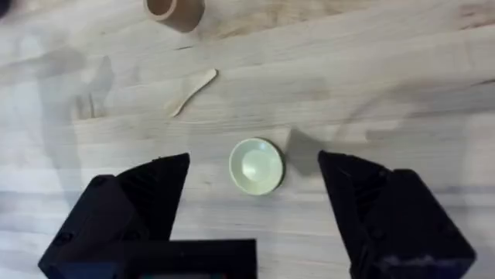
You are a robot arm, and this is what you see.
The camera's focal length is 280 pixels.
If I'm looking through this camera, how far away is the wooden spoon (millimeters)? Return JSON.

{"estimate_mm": 436}

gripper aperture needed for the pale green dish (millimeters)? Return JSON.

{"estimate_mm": 82}

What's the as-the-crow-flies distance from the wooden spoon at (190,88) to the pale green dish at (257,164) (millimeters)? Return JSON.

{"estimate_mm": 157}

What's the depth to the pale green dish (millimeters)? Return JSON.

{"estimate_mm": 397}

